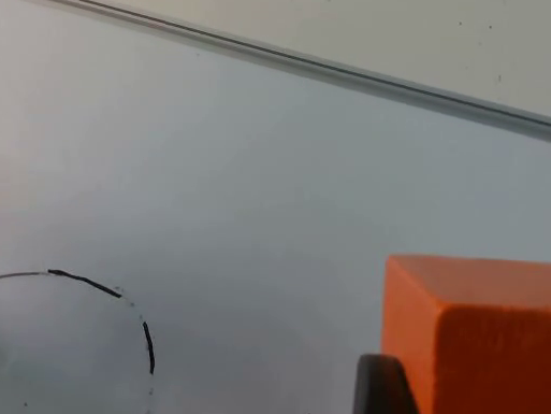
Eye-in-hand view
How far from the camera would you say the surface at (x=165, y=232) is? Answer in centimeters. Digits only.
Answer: 39.7
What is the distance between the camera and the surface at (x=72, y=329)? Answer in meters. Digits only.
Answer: 0.375
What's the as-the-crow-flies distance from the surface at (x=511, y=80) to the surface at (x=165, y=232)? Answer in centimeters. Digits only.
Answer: 25.1
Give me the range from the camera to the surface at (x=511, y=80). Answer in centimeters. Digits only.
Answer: 44.3
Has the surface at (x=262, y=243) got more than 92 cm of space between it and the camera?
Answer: no
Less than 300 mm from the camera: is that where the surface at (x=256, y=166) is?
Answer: no
